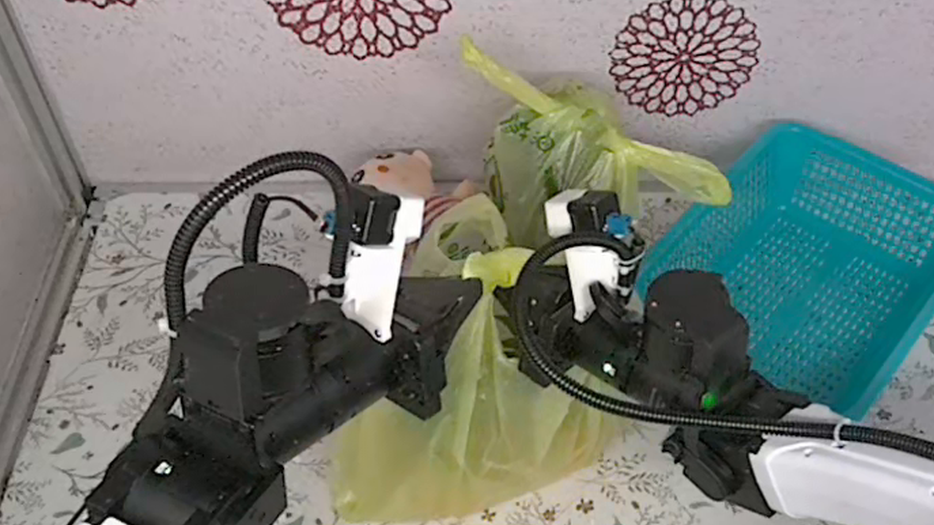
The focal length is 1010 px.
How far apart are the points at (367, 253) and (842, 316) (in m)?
0.686
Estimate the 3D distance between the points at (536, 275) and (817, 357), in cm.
45.5
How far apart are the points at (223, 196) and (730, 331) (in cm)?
33.1
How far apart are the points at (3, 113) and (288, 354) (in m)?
0.778
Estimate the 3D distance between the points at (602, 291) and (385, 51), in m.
0.521
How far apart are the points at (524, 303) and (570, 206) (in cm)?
11.5
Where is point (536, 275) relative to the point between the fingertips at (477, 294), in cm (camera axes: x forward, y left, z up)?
5.4, -4.3, 1.4
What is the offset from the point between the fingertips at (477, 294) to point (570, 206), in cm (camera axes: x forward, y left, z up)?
1.0, -6.6, 6.3
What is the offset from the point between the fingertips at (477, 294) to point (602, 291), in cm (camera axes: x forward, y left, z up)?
2.9, -9.1, 0.2
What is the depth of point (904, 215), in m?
1.130
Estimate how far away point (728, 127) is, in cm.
123.0
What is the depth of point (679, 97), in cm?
119.7
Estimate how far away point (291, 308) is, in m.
0.540
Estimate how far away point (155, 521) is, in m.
0.517
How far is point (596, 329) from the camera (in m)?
0.744
